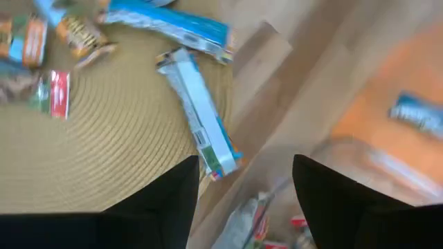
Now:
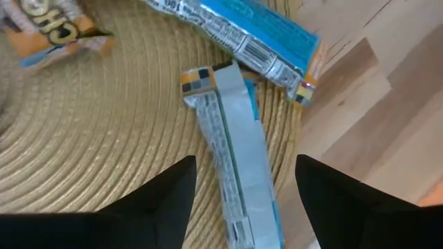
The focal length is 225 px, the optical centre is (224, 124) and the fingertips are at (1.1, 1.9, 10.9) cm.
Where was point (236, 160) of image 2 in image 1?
[189, 94]
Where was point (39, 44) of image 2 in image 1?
[84, 52]
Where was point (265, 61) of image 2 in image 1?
[197, 42]
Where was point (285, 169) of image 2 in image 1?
[229, 105]
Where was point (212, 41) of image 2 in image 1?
[168, 37]
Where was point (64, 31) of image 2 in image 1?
[95, 44]
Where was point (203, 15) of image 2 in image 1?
[159, 24]
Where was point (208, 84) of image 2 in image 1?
[169, 60]
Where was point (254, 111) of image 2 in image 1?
[194, 67]
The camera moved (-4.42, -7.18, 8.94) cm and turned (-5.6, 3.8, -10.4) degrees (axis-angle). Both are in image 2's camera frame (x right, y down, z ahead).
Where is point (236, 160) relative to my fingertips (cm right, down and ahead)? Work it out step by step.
Same point in image 1: (189, 94)
Lens distortion: small
Without the rotation = (189, 94) rotated by (5.6, -3.8, 10.4) degrees = (181, 63)
Disparity in y = 63 - 160 = -97 px
Pixels from centre = 63 - 124 = -61 px
Depth = (focal length · move down - pixels from centre · move ahead) / disparity = (225 · (-7.18) - (-61) · 8.94) / (-97) = (-1615.5 - (-545.34)) / (-97) = -1070.16 / (-97) = 11.0 cm
Right of the camera = (x - centre x) · depth / focal length = (236 - 224) · 11.0 / 225 = 0.6 cm
Down from the camera = (y - centre y) · depth / focal length = (160 - 124) · 11.0 / 225 = 1.8 cm
From the fingertips = (right, down, depth) - fingertips = (0.6, 1.8, 11.0) - (1.1, 1.9, 10.9) = (-0.5, -0.1, 0.1) cm
Between the fingers? yes
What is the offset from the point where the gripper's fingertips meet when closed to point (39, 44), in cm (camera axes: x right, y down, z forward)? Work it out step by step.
Same point in image 1: (84, 52)
Lens distortion: small
Without the rotation = (84, 52) rotated by (5.6, -3.8, 10.4) degrees = (75, -5)
Disparity in y = -5 - 44 = -49 px
Pixels from centre = -5 - 124 = -129 px
Depth = (focal length · move down - pixels from centre · move ahead) / disparity = (225 · (-7.18) - (-129) · 8.94) / (-49) = (-1615.5 - (-1153.26)) / (-49) = -462.24 / (-49) = 9.4 cm
Right of the camera = (x - centre x) · depth / focal length = (39 - 224) · 9.4 / 225 = -7.7 cm
Down from the camera = (y - centre y) · depth / focal length = (44 - 124) · 9.4 / 225 = -3.3 cm
From the fingertips = (right, down, depth) - fingertips = (-7.7, -3.3, 9.4) - (1.1, 1.9, 10.9) = (-8.8, -5.2, -1.5) cm
Between the fingers? no
